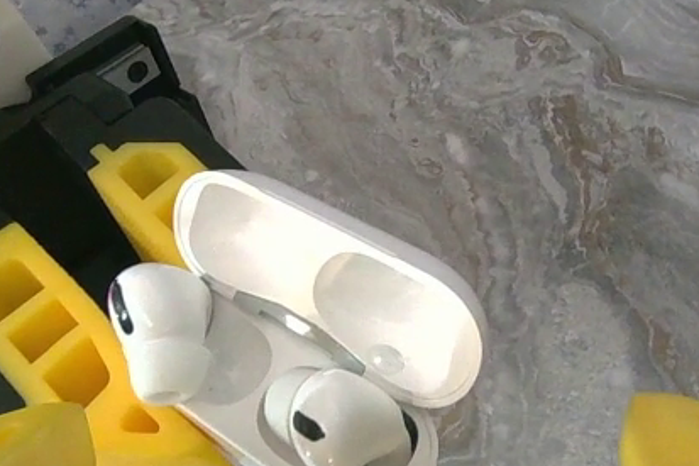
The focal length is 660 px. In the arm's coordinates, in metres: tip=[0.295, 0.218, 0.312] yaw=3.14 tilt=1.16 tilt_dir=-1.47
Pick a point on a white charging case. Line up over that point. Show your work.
White charging case: at (313, 265)
Where the gripper would land: (360, 436)
Error right in the picture ~ -0.005 m
Error up in the picture ~ 0.026 m
Picture right, in the arm's axes = (cos(yaw), sin(yaw)) = (cos(3.14), sin(3.14)) = (-1.000, 0.002)
Picture up, in the arm's axes = (-sin(yaw), cos(yaw)) = (-0.002, -1.000)
Move = error right * picture right + error up * picture up = -0.005 * (-1.000, 0.002) + 0.026 * (-0.002, -1.000) = (0.005, -0.026) m
Goal = tip + move = (0.295, 0.218) + (0.005, -0.026) = (0.300, 0.192) m
Length of the move = sqrt(0.005**2 + (-0.026)**2) = 0.026 m
Lined up before the move (within 0.02 m)? 0.026 >= 0.02, so no
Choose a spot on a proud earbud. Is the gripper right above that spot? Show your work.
Proud earbud: at (158, 332)
Where the gripper would land: (360, 436)
Error right in the picture ~ -0.032 m
Error up in the picture ~ 0.018 m
Picture right, in the arm's axes = (cos(yaw), sin(yaw)) = (cos(3.14), sin(3.14)) = (-1.000, 0.002)
Picture up, in the arm's axes = (-sin(yaw), cos(yaw)) = (-0.002, -1.000)
Move = error right * picture right + error up * picture up = -0.032 * (-1.000, 0.002) + 0.018 * (-0.002, -1.000) = (0.032, -0.018) m
Goal = tip + move = (0.295, 0.218) + (0.032, -0.018) = (0.327, 0.200) m
Length of the move = sqrt(0.032**2 + (-0.018)**2) = 0.037 m
Lined up (within 0.02 m)? 0.037 >= 0.02, so no
